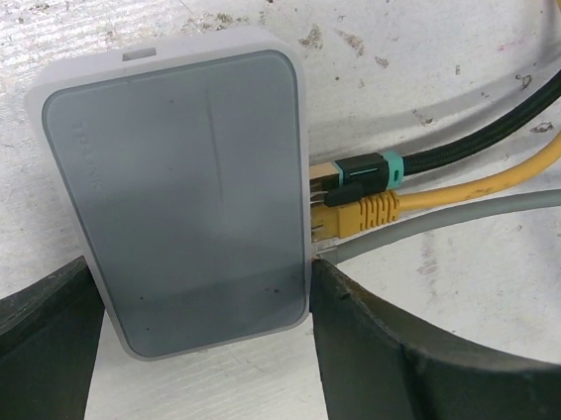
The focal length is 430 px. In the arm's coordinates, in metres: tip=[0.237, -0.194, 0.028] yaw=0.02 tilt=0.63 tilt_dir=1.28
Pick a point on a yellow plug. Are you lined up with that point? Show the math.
Yellow plug: pixel (343, 221)
Where the gripper would land if lowered straight down: (204, 266)
Error right in the picture ≈ 0.045 m
Error up in the picture ≈ 0.017 m
Picture right, in the arm's axes = (cos(yaw), sin(yaw)) = (cos(0.02), sin(0.02)) = (1.000, 0.020)
Picture up, in the arm's axes = (-sin(yaw), cos(yaw)) = (-0.020, 1.000)
Move = error right × picture right + error up × picture up = 0.045 × (1.000, 0.020) + 0.017 × (-0.020, 1.000) = (0.045, 0.018) m
Goal = tip + move = (0.237, -0.194) + (0.045, 0.018) = (0.282, -0.176) m
Distance to move = √(0.045² + 0.018²) = 0.048 m
Lined up (within 0.02 m)? 0.048 ≥ 0.02, so no
